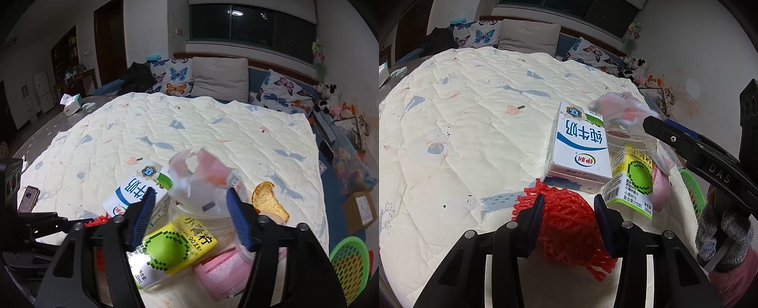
Operator: Which is closer to where the photo was taken from, the pink packet at pixel (x=225, y=270) or point (x=226, y=96)?
Robot: the pink packet at pixel (x=225, y=270)
Operator: Estimate the true distance between point (x=186, y=212) and the pink packet at pixel (x=225, y=270). Round it.
Robot: 8 centimeters
Operator: Point (x=186, y=212) is how far from the camera? Round it.
Robot: 15 centimeters
